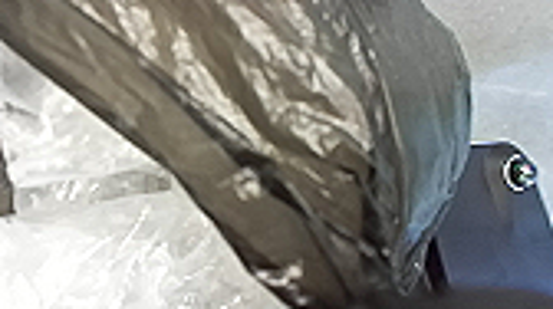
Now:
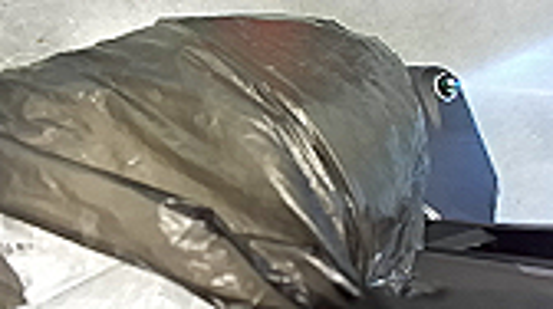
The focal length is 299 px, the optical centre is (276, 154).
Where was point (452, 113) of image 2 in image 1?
[523, 207]
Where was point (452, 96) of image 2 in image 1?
[525, 186]
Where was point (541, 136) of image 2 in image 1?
out of view
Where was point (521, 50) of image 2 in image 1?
out of view
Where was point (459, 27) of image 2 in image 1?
[495, 60]
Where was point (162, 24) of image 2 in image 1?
out of view
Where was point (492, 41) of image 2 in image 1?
[528, 74]
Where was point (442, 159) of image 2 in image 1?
[510, 267]
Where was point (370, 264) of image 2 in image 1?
out of view
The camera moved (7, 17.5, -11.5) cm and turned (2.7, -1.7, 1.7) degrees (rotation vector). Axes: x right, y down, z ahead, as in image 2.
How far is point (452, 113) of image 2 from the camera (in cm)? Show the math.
Match in image 1: (523, 207)
Lens distortion: small
Without the rotation = (523, 207) rotated by (-2.7, 1.7, -1.7) degrees = (542, 215)
Parallax in y = 215 − 113 = 102 px
Pixels from centre = 215 − 154 = 61 px
Depth = (focal length × move down − pixels from centre × move ahead) ÷ parallax = (299 × 17.5 − 61 × (-11.5)) ÷ 102 = (5232.5 − (-701.5)) ÷ 102 = 5934 ÷ 102 = 58.2 cm
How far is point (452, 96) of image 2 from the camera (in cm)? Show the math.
Match in image 1: (525, 186)
Lens distortion: small
Without the rotation = (525, 186) rotated by (-2.7, 1.7, -1.7) degrees = (543, 194)
Parallax in y = 194 − 96 = 98 px
Pixels from centre = 194 − 154 = 40 px
Depth = (focal length × move down − pixels from centre × move ahead) ÷ parallax = (299 × 17.5 − 40 × (-11.5)) ÷ 98 = (5232.5 − (-460)) ÷ 98 = 5692.5 ÷ 98 = 58.1 cm
